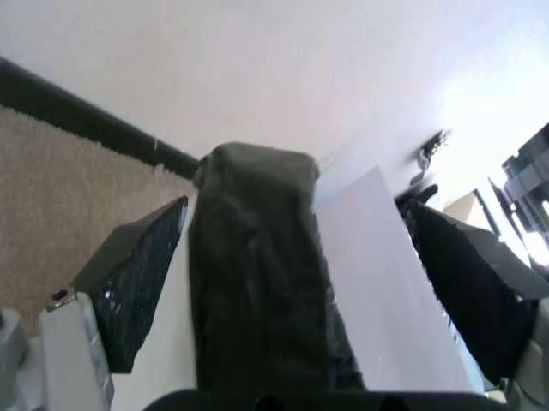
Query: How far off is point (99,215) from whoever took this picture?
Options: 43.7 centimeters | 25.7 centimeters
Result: 43.7 centimeters
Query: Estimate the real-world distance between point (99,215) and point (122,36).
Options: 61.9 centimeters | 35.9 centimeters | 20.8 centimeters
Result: 20.8 centimeters
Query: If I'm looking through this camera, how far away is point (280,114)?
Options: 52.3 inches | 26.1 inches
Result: 26.1 inches
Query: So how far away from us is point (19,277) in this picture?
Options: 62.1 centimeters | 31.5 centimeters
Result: 31.5 centimeters
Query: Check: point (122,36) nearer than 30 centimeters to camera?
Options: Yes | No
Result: No
